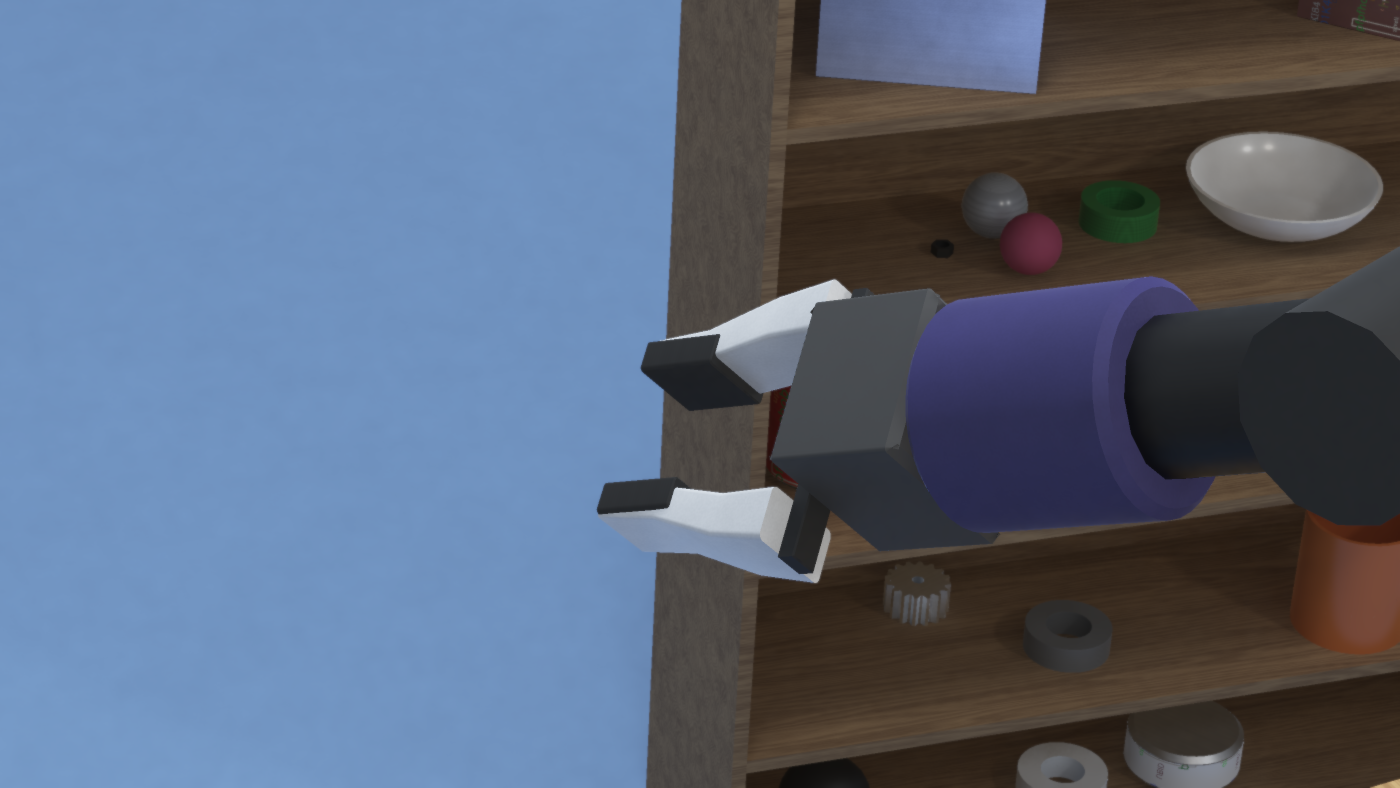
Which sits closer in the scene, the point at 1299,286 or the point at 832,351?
the point at 832,351

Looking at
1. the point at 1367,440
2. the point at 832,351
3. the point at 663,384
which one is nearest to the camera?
the point at 1367,440

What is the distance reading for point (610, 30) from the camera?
3.630m

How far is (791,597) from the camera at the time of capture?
2.471m

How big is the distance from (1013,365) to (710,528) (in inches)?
4.53

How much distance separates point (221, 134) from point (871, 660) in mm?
1221

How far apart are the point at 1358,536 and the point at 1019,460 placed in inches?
62.72

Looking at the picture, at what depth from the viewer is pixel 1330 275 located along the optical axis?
7.428 feet

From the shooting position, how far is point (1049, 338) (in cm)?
93.3

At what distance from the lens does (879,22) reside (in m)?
2.104

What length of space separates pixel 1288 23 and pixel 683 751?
64.5 centimetres

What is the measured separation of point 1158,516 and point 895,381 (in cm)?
8.3

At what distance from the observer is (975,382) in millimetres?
944

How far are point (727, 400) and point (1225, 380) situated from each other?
0.201 metres

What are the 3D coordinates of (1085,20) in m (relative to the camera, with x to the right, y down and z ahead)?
(0.243, -0.235, 2.213)

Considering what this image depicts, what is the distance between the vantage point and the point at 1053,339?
932 mm

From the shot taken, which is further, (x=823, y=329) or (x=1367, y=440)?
(x=823, y=329)

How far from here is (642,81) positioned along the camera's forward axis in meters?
3.531

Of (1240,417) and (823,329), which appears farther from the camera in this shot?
(823,329)

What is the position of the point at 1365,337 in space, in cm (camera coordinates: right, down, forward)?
(16.3, -1.4, 86.1)

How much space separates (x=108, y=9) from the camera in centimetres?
362.0

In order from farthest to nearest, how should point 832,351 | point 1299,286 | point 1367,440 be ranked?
point 1299,286
point 832,351
point 1367,440

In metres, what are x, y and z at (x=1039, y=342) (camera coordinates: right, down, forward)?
(0.090, -0.014, 0.935)
